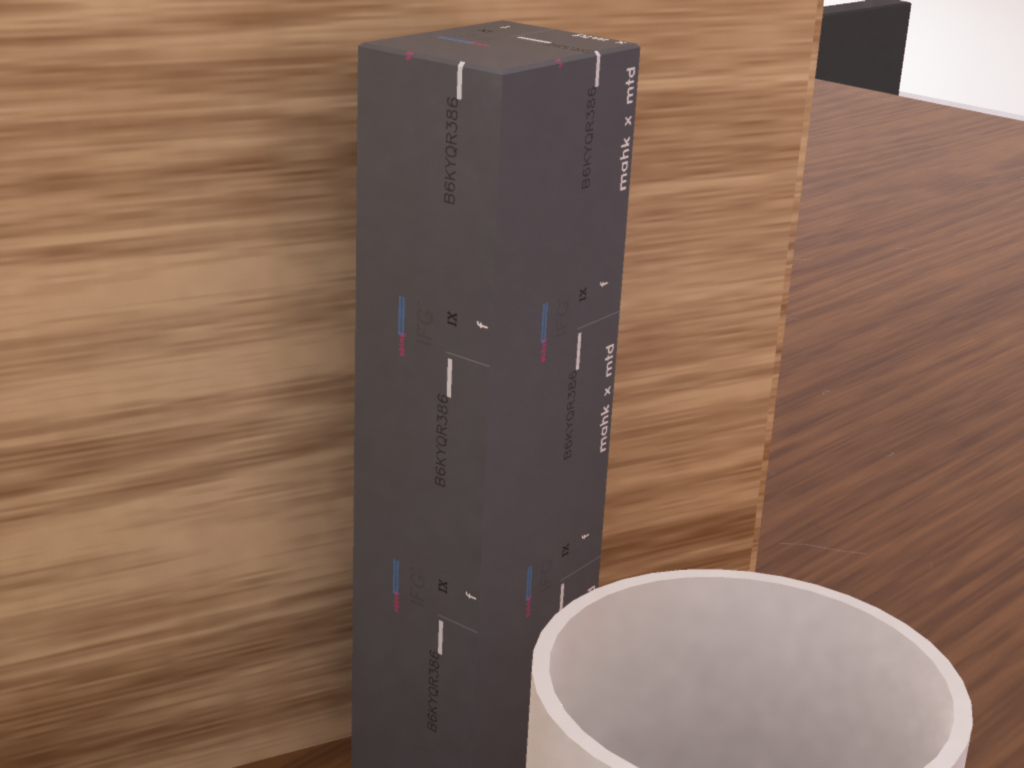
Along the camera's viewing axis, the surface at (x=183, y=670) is 38.1cm out.
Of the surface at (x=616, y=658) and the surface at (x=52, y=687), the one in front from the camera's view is the surface at (x=616, y=658).
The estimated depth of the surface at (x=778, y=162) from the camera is 41.3cm.
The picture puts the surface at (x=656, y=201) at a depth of 39.9cm.
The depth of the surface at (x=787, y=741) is 31.2cm.
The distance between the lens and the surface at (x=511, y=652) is 35.3cm.
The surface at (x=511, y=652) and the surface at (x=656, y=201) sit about 12.3cm from each other.
